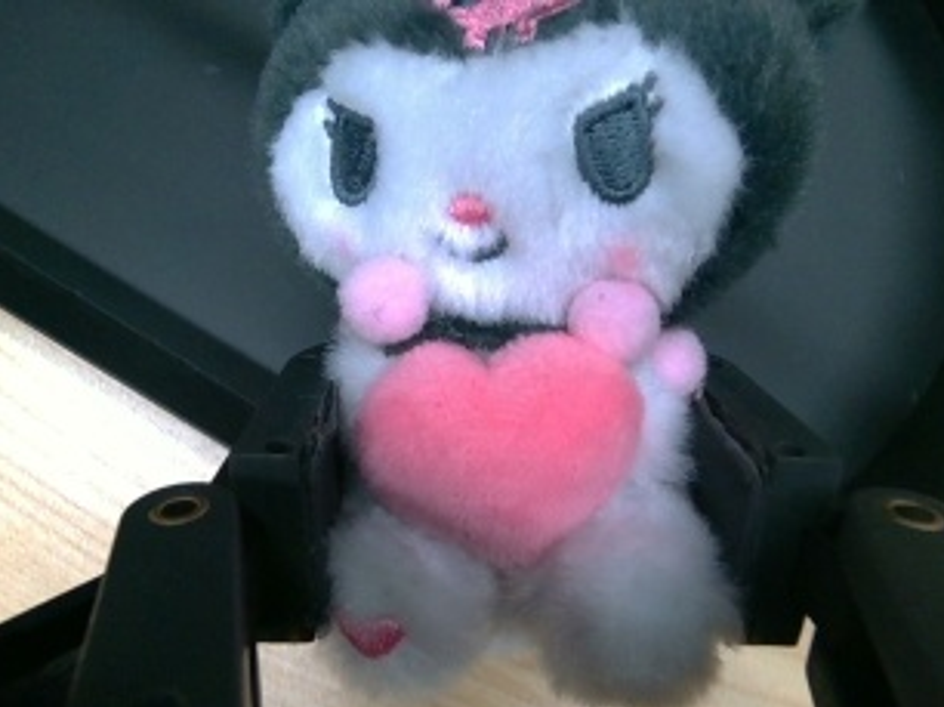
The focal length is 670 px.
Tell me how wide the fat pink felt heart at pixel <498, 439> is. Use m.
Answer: 0.025m
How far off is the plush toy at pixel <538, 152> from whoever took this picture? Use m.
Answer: 0.061m
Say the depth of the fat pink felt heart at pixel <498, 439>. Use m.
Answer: 0.064m
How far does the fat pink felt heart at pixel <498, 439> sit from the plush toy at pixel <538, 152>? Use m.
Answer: 0.027m
